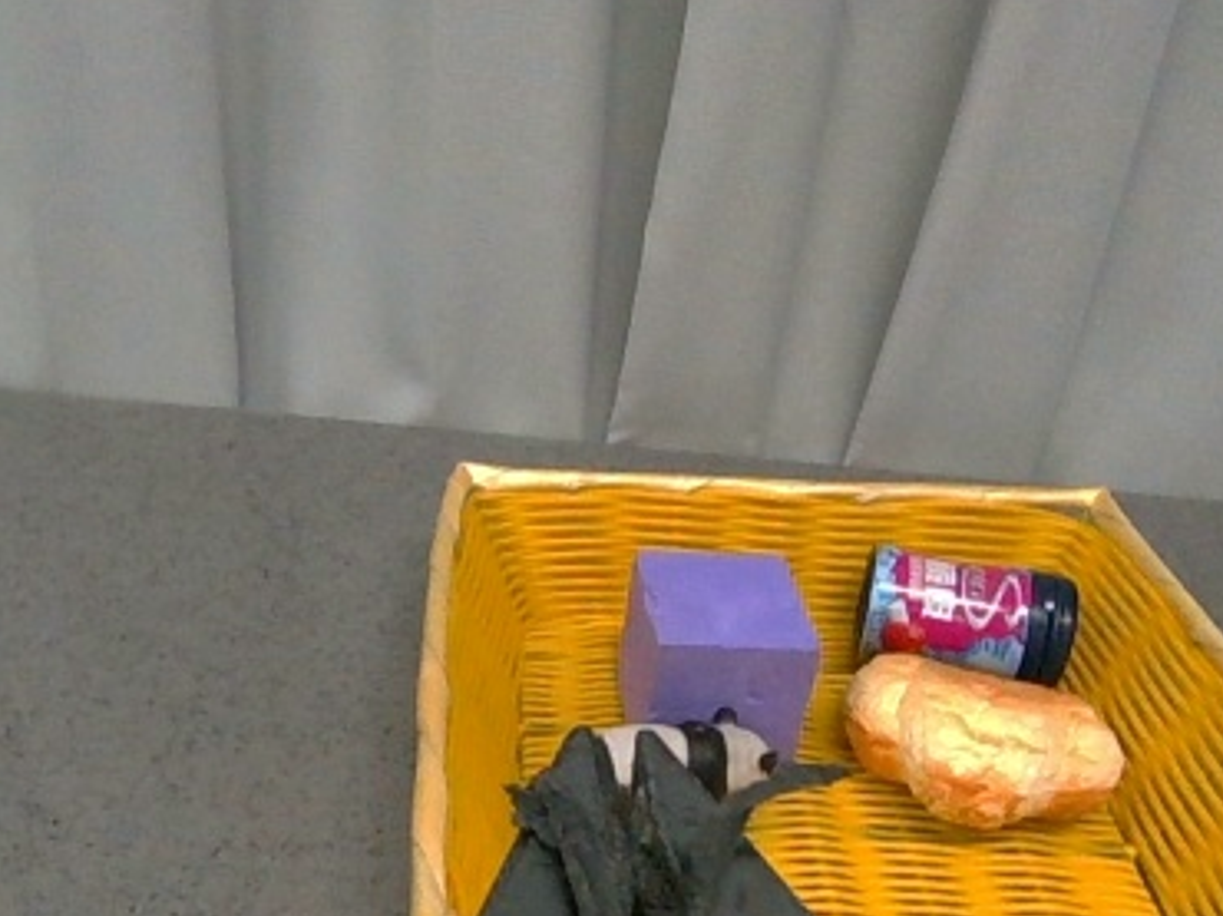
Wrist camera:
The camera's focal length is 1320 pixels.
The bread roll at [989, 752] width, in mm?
53 millimeters
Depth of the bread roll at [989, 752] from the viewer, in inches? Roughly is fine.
17 inches
